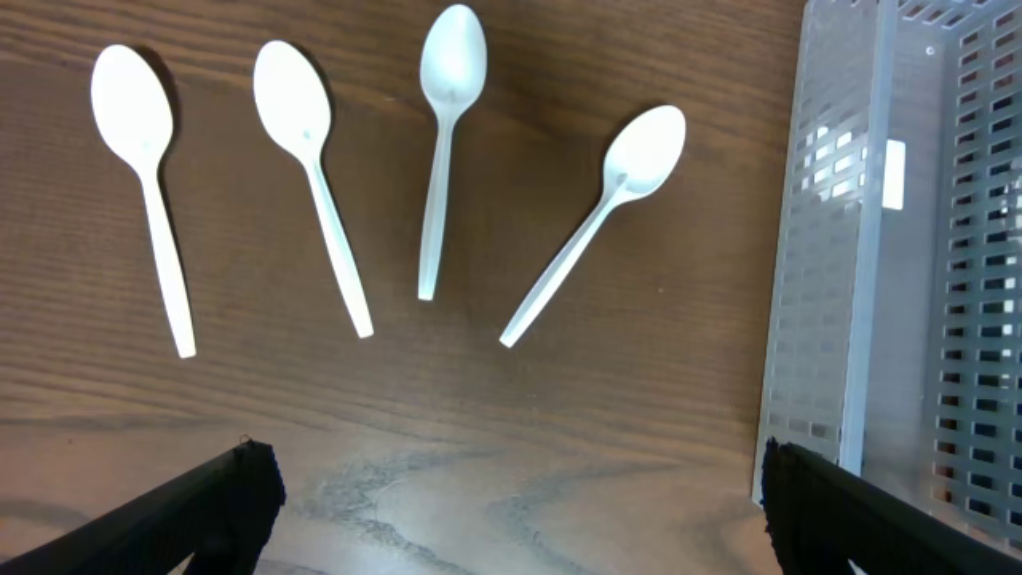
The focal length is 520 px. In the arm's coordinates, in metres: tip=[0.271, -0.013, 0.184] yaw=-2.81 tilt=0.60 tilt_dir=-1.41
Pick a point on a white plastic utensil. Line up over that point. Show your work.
White plastic utensil: at (133, 114)
Where the gripper would land: (471, 395)
Error right in the image ≈ -0.188 m
Error up in the image ≈ 0.149 m
Image right, in the arm's axes = (cos(yaw), sin(yaw)) = (cos(-2.81), sin(-2.81)) = (-0.946, -0.326)
Image up, in the arm's axes = (-sin(yaw), cos(yaw)) = (0.326, -0.946)
Move = error right × image right + error up × image up = -0.188 × (-0.946, -0.326) + 0.149 × (0.326, -0.946) = (0.226, -0.080) m
New position = tip + move = (0.271, -0.013) + (0.226, -0.080) = (0.497, -0.093) m
Length of the move = √(0.226² + (-0.080)²) = 0.240 m
Lined up before the move (within 0.02 m)? 0.240 ≥ 0.02, so no
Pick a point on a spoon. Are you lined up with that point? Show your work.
Spoon: at (644, 152)
Where the gripper would land: (471, 395)
Error right in the image ≈ 0.097 m
Error up in the image ≈ 0.141 m
Image right, in the arm's axes = (cos(yaw), sin(yaw)) = (cos(-2.81), sin(-2.81)) = (-0.946, -0.326)
Image up, in the arm's axes = (-sin(yaw), cos(yaw)) = (0.326, -0.946)
Move = error right × image right + error up × image up = 0.097 × (-0.946, -0.326) + 0.141 × (0.326, -0.946) = (-0.046, -0.165) m
New position = tip + move = (0.271, -0.013) + (-0.046, -0.165) = (0.225, -0.178) m
Length of the move = √((-0.046)² + (-0.165)²) = 0.171 m
Lined up (within 0.02 m)? 0.171 ≥ 0.02, so no
